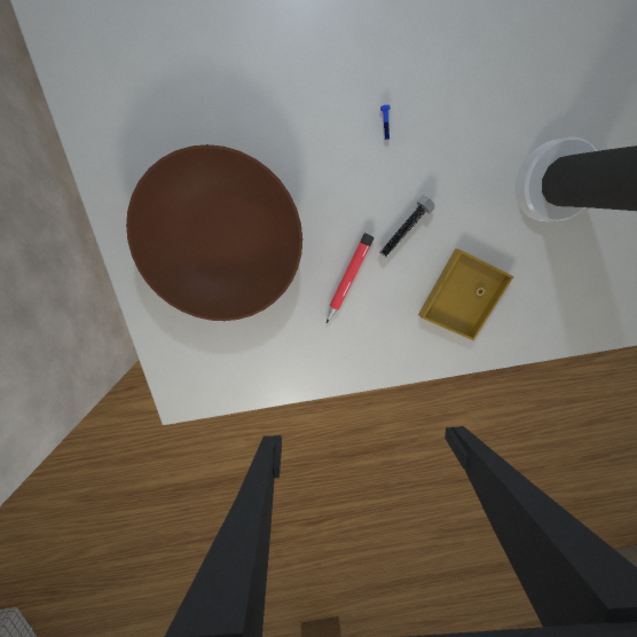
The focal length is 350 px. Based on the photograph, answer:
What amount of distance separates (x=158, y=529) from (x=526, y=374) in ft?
5.29

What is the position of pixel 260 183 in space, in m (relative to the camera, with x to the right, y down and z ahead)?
(-0.062, -0.143, 0.365)

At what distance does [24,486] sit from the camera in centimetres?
132.1

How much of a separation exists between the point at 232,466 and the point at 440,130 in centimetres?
134.8

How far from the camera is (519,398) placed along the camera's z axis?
135.5 cm

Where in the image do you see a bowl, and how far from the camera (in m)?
[214,233], 0.396 m

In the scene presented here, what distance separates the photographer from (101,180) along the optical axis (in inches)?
14.70

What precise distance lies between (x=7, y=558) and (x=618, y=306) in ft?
7.21

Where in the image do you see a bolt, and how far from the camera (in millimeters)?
[409, 223], 400 millimeters

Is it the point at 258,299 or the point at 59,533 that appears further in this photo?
the point at 59,533

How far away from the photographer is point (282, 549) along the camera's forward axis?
60.19 inches

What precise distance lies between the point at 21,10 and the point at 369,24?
329 millimetres

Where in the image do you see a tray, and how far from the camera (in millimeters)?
[459,296], 445 millimeters

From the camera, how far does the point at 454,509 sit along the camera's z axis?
5.005 feet

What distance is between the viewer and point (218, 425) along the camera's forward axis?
1.30 meters

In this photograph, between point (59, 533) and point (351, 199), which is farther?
point (59, 533)

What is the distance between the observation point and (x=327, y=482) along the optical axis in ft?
4.67

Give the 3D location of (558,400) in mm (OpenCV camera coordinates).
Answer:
(952, 325, 1373)

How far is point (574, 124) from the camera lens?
1.280ft

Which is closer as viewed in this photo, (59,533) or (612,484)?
(59,533)

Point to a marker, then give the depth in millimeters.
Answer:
(350, 274), 414 millimeters
